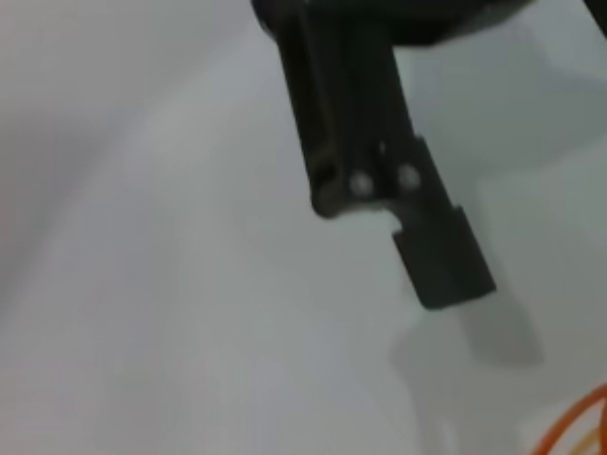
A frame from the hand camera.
Input: Could you estimate how far the surface at column 132, row 427 is from the camera? Use a full sentence.
Output: In this image, the depth of the surface at column 132, row 427 is roughly 0.302 meters.
Input: how far is the surface at column 234, row 126 from the surface at column 97, row 62 in real life
Use a full sentence.
Output: The 3D distance between the surface at column 97, row 62 and the surface at column 234, row 126 comes to 0.048 meters.
Input: How far does the camera sit from the surface at column 589, row 136? Use a full sentence.
Output: From where the picture was taken, the surface at column 589, row 136 is about 0.335 meters away.
Input: What's the depth to the surface at column 165, row 371? Use a full sentence.
Output: The surface at column 165, row 371 has a depth from the camera of 0.309 meters.
Input: what depth is the surface at column 314, row 326 at
Use a full sentence.
Output: The surface at column 314, row 326 is at a depth of 0.312 meters.
